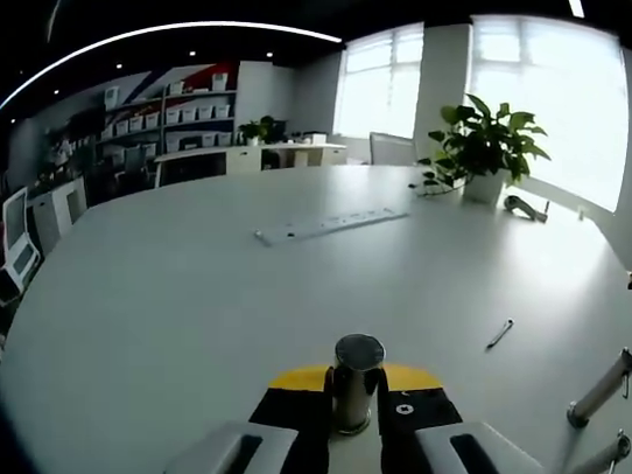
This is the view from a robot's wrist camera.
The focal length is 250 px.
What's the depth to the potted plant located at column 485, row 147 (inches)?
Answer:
It's 22.7 inches away.
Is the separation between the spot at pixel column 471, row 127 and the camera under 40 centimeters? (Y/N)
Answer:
N
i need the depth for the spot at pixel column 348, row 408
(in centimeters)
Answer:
Close to 9.6 centimeters.
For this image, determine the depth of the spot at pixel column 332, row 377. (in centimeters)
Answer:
Looks like 9.3 centimeters.
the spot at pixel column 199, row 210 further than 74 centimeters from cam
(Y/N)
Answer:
N
